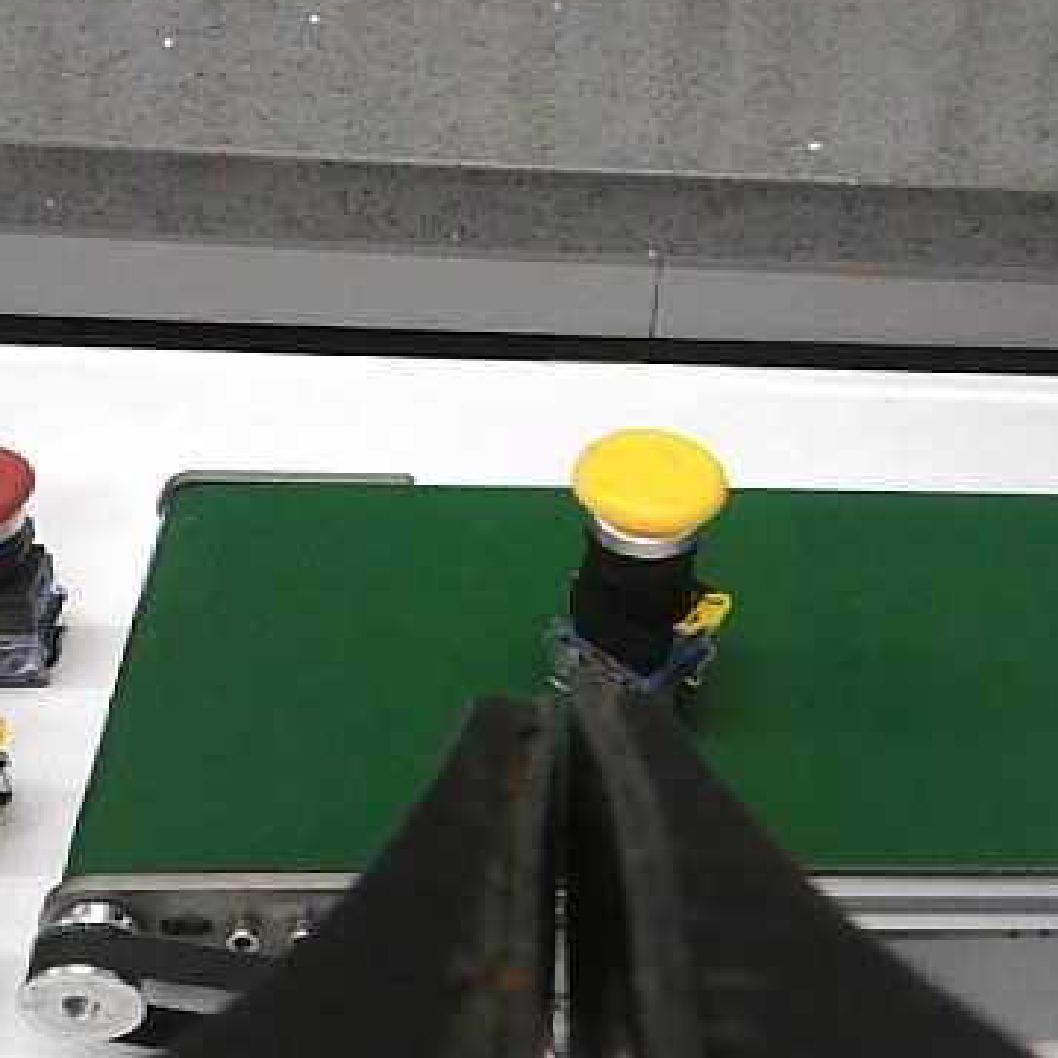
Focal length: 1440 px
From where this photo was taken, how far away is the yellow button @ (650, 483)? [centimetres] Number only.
34.5

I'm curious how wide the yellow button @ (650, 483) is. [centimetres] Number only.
3.7

